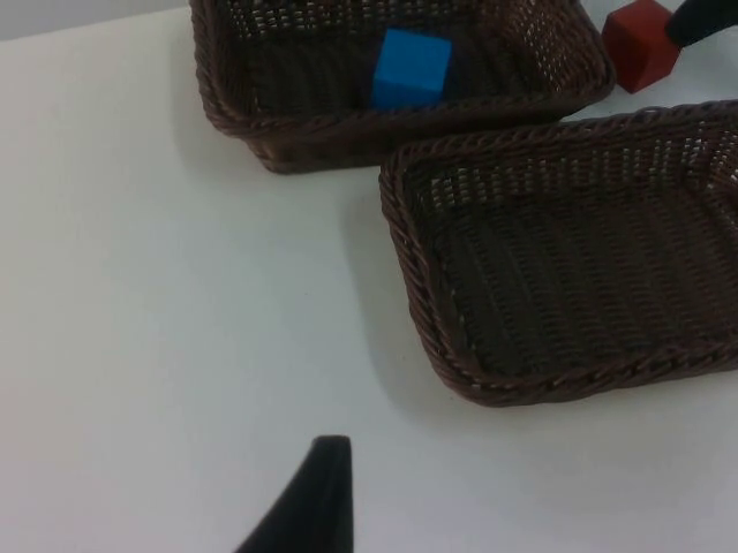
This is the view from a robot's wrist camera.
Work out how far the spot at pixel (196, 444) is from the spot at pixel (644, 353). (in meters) 0.255 meters
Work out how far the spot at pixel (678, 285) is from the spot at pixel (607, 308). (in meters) 0.055 meters
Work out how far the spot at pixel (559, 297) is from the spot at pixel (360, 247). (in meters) 0.139 meters
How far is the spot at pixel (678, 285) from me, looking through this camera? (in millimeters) 471 millimeters
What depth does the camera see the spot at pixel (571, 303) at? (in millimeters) 459 millimeters
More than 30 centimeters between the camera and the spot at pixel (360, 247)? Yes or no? yes
